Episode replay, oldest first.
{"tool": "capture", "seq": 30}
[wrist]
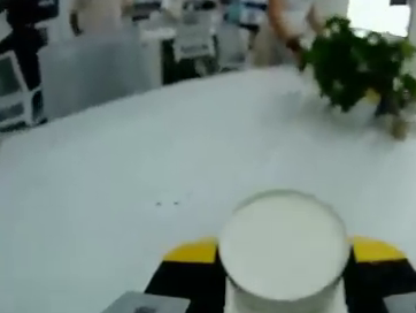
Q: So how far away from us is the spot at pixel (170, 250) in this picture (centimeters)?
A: 35.5 centimetres
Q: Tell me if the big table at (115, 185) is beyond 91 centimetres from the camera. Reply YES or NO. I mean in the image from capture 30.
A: NO
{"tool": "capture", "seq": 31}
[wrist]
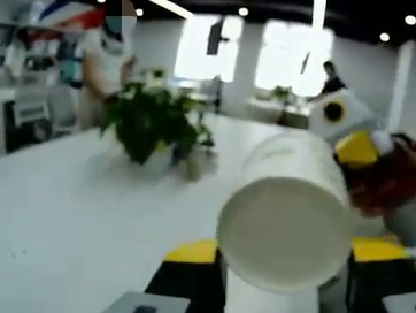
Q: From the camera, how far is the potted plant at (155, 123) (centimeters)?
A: 74.8 centimetres
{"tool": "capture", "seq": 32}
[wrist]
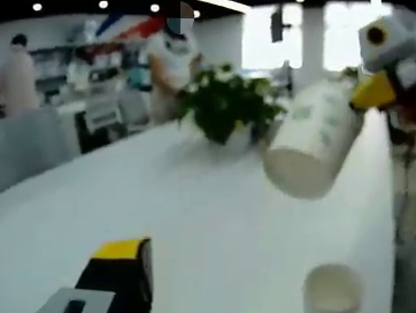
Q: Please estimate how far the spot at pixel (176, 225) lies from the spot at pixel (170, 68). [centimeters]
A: 125.6 centimetres
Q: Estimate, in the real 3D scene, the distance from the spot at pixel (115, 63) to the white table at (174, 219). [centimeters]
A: 509.9 centimetres
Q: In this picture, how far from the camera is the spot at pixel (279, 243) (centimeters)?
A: 45.3 centimetres
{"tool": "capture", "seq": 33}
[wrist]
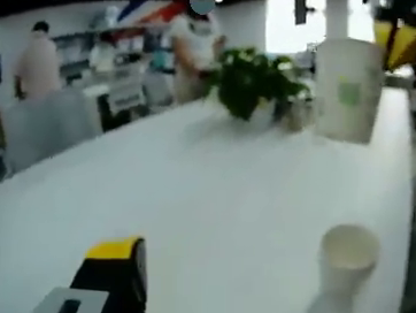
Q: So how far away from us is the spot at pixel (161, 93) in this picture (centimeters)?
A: 248.5 centimetres
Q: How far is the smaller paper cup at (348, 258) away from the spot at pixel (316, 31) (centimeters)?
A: 574.9 centimetres
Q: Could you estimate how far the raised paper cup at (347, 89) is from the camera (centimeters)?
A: 15.7 centimetres
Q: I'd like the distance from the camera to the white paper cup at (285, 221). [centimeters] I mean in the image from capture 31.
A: 8.4 centimetres
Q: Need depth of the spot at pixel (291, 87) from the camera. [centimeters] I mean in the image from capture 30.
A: 90.2 centimetres
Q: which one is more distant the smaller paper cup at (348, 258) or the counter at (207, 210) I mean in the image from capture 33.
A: the counter
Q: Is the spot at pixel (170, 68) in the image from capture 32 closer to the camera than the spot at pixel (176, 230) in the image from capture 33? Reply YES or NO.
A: NO
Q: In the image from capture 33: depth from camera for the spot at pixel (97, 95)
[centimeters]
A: 260.3 centimetres
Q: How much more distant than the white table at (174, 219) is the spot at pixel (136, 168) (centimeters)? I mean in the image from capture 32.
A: 30.3 centimetres
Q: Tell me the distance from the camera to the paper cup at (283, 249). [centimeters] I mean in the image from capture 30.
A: 8.7 centimetres
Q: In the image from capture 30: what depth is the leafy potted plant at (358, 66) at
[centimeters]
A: 46.8 centimetres
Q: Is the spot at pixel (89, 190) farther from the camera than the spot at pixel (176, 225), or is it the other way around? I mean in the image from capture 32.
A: the spot at pixel (89, 190)
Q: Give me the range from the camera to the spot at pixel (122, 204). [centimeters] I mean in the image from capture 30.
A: 44.0 centimetres
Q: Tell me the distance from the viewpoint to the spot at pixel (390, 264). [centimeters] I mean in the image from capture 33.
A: 28.3 centimetres
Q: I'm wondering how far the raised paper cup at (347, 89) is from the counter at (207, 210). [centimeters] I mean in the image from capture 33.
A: 41.0 centimetres
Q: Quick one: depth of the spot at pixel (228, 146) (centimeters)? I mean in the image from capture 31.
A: 129.3 centimetres
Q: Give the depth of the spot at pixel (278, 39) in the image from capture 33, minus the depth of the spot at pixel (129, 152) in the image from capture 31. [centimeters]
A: 449.1 centimetres
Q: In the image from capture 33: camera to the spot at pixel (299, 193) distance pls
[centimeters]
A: 51.2 centimetres
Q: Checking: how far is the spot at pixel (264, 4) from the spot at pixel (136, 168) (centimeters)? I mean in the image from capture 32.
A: 585.9 centimetres
